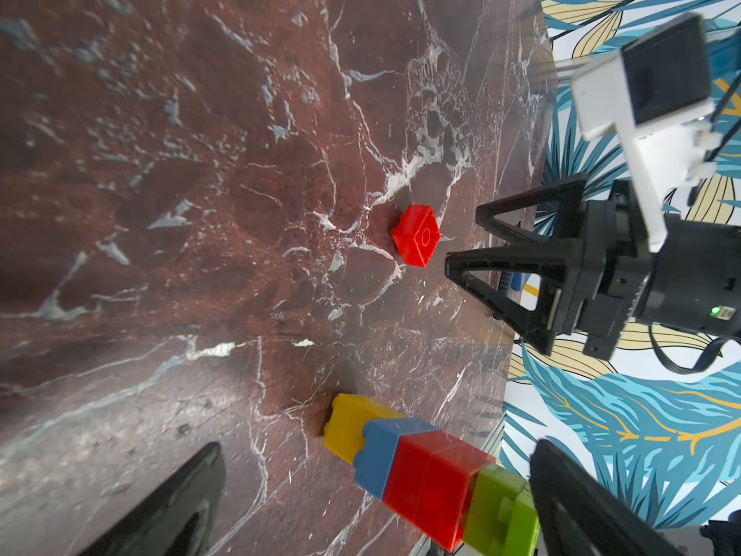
1. how much to move the arm left or right and up or down so it lines up with the loose red brick at x=417, y=234
Roughly is fine. Use a full sentence.
Lining the jaws up with the loose red brick at x=417, y=234 requires a translation of 3 cm right and 1 cm up.
2. how much to move the arm left or right and up or down so it lines up with the red block at x=414, y=471
Roughly is fine. Use a full sentence.
Lining the jaws up with the red block at x=414, y=471 requires a translation of 2 cm right and 6 cm down.
3. Estimate how much forward motion is left before the fingertips draw level with the red block at x=414, y=471. Roughly is fine. Use a full sentence.
Moving straight along its axis, the tool tip reaches the level of the red block at x=414, y=471 after 4 cm.
4. How far is it, along the gripper's heading, from the fingertips to the loose red brick at x=417, y=234? Roughly is fine. Use a full sentence.
Ignoring sideways offset, the loose red brick at x=417, y=234 is ahead of the fingertips along the gripper's pointing direction by 15 cm.
